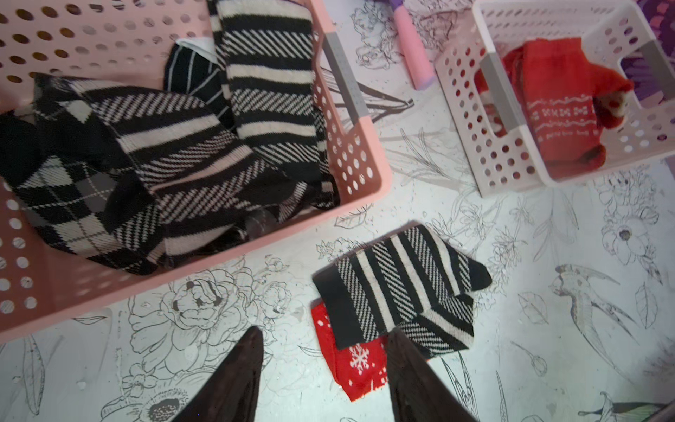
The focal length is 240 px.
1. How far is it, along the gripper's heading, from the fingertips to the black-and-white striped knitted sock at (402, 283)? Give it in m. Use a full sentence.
The forward offset of the black-and-white striped knitted sock at (402, 283) from the gripper's fingertips along the approach axis is 0.122 meters.
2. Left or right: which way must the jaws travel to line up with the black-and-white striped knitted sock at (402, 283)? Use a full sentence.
Relative to the end effector, the black-and-white striped knitted sock at (402, 283) falls on the right.
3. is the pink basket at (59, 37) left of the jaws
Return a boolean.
true
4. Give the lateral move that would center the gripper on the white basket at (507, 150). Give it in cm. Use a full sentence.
The off-center distance of the white basket at (507, 150) from the gripper centerline is 20.3 centimeters right.
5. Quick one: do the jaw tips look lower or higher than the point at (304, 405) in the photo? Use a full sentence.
The jaw tips are higher in the photo.
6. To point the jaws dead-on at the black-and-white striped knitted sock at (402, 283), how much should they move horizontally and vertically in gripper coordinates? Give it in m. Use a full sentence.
To center the black-and-white striped knitted sock at (402, 283) on the tool axis, the gripper moves 0.078 meters right and 0.089 meters down.
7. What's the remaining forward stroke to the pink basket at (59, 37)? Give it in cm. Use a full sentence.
The gripper's remaining advance to be level with the pink basket at (59, 37) is 16.4 centimeters.
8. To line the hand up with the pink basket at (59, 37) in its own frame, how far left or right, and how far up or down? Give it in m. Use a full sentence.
The sideways and vertical offset from the gripper's axis to the pink basket at (59, 37) is 0.213 meters left and 0.117 meters up.
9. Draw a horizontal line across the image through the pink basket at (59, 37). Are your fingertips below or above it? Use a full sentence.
In the image, the fingertips are below the pink basket at (59, 37).
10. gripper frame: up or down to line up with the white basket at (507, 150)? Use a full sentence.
In the gripper's frame, the vertical direction toward the white basket at (507, 150) is up.
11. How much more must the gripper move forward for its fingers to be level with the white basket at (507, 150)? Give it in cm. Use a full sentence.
Moving straight along its axis, the tool tip reaches the level of the white basket at (507, 150) after 20.0 centimeters.
